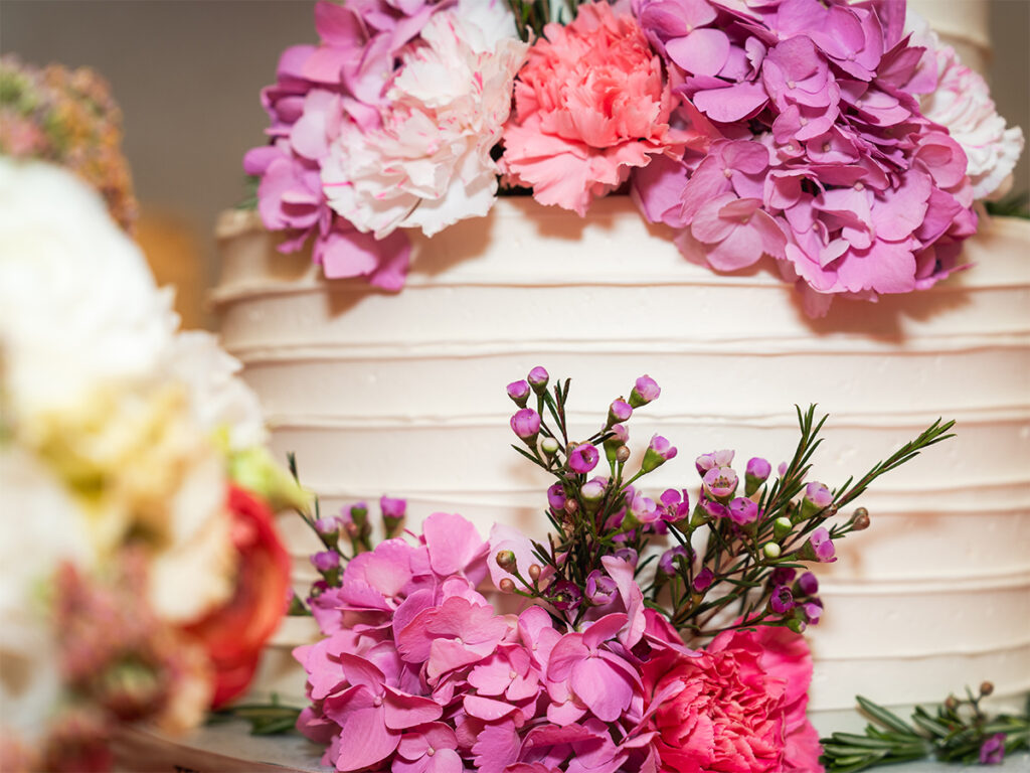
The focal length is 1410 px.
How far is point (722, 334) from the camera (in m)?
0.41
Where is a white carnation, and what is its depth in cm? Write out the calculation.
Pixel: (432, 130)
Opposite edges: (368, 230), (506, 8)
Span in pixels = √((506 − 368)² + (230 − 8)²) = 261 px
True span ≈ 7.5 cm
Depth = focal length × true span ÷ span in pixels = 1410 × 7.5 ÷ 261 = 40.5 cm
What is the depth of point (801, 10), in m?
0.40
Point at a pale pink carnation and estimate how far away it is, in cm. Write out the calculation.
Pixel: (969, 117)
Opposite edges: (912, 13), (1005, 190)
Span in pixels = √((1005 − 912)² + (190 − 13)²) = 200 px
True span ≈ 5.9 cm
Depth = focal length × true span ÷ span in pixels = 1410 × 5.9 ÷ 200 = 41.6 cm
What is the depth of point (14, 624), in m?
0.27
